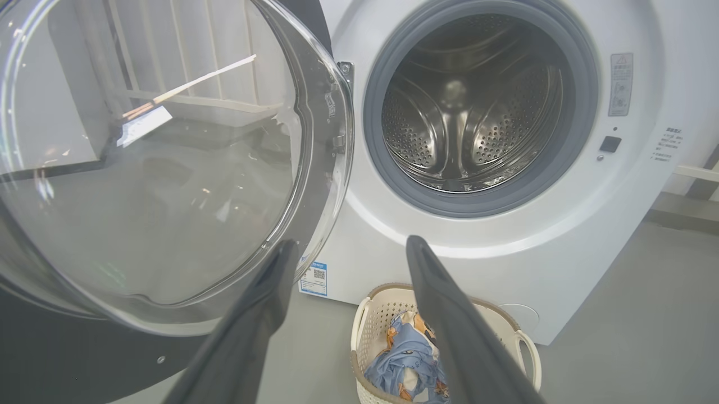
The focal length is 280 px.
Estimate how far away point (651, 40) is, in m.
0.31
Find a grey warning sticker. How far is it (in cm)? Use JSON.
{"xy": [620, 84], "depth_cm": 34.5}
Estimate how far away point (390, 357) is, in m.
0.47
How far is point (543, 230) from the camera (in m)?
0.46
